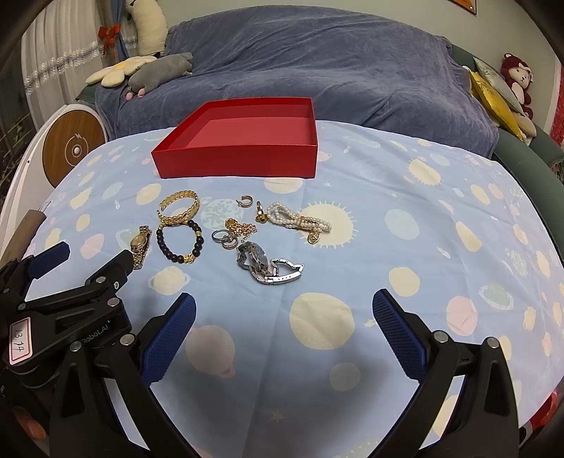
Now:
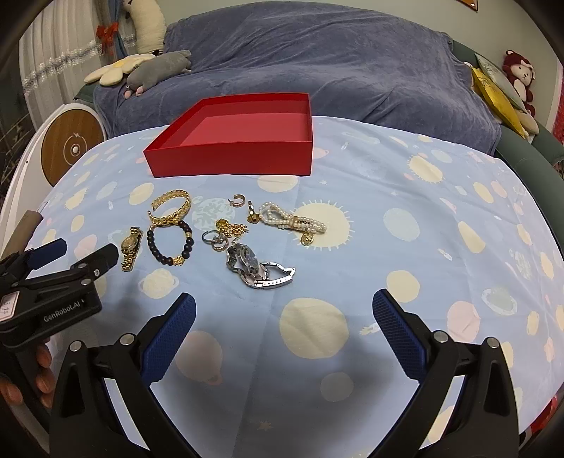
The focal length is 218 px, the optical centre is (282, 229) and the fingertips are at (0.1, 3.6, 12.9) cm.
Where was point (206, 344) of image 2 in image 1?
[218, 338]
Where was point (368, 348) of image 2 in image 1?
[374, 339]
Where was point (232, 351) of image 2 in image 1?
[244, 344]
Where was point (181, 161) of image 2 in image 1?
[187, 162]
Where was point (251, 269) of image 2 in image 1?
[262, 266]
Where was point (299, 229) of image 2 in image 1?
[306, 228]
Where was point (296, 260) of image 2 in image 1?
[304, 257]
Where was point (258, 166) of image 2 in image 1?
[264, 168]
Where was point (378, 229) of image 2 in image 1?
[379, 229]
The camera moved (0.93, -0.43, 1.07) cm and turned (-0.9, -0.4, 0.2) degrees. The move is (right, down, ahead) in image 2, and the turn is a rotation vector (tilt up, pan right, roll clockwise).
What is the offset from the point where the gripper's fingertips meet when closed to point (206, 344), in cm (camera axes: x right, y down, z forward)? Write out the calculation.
In image 1: (218, 338)
Lens distortion: too large to triangulate
Estimated depth ~ 14.5 cm
Right of the camera ~ -5.9 cm
Down from the camera ~ 9.0 cm
Offset = (right, down, depth) - fingertips = (-5.9, 9.0, 14.5) - (0.1, 3.6, 12.9) = (-6.0, 5.4, 1.6) cm
Would the fingertips close on that exact spot? no
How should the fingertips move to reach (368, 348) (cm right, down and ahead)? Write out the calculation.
In image 1: (374, 339)
Lens distortion: too large to triangulate
Estimated depth ~ 14.0 cm
Right of the camera ~ 6.7 cm
Down from the camera ~ 9.3 cm
Offset = (right, down, depth) - fingertips = (6.7, 9.3, 14.0) - (0.1, 3.6, 12.9) = (6.6, 5.7, 1.1) cm
Would the fingertips close on that exact spot? no
